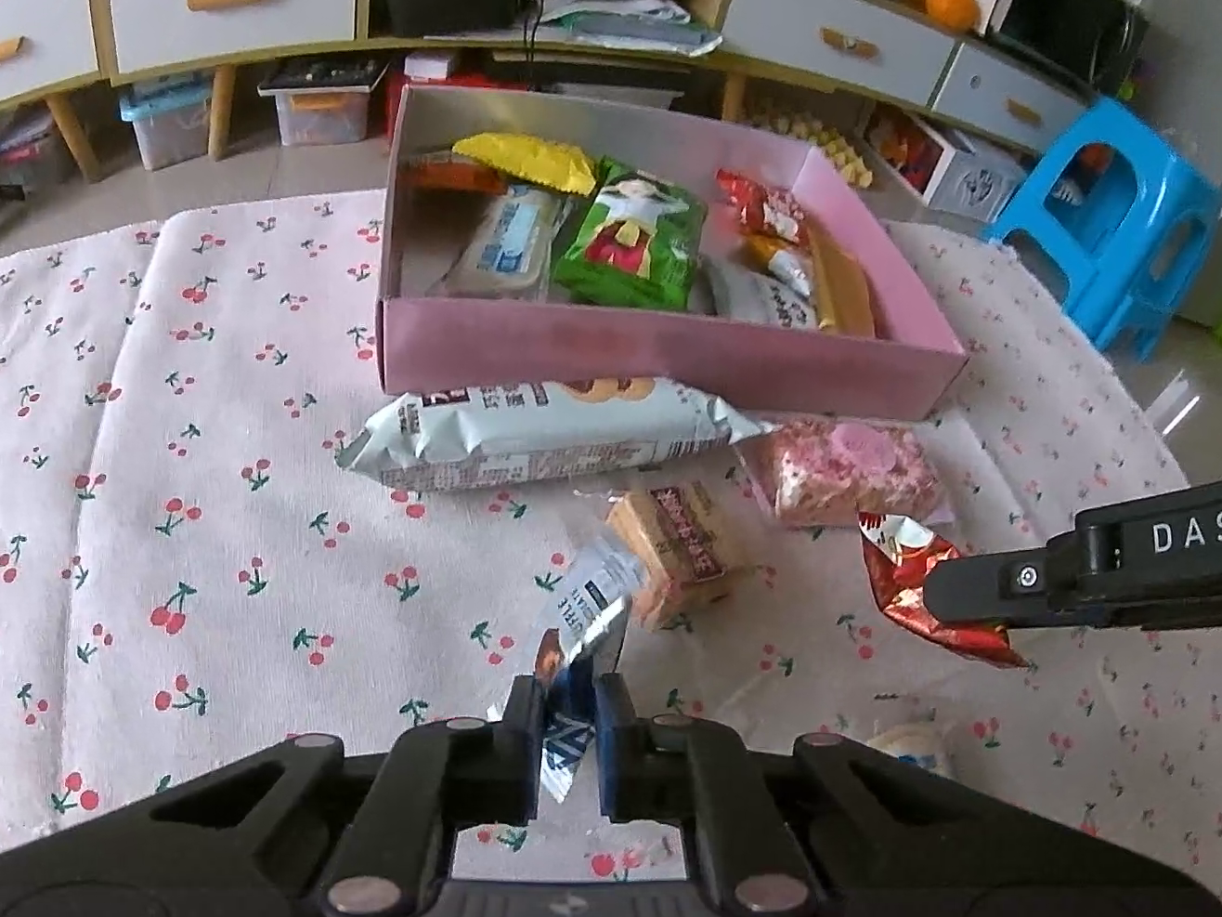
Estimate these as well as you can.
Estimate the long silver packet located at [533, 430]'s real width, not how big it looks in the image. Say it as you would aloud. three centimetres
distance from camera to the cherry-print cloth located at [110, 568]? Say it as you would aloud. nineteen centimetres
Please give distance of the cherry-print cloth located at [110, 568] from the long silver packet located at [533, 430]. Say it as you would aloud. fifteen centimetres
What's the z-distance of the long silver packet located at [533, 430] from the camera? Say it as you would aloud. twenty-one centimetres
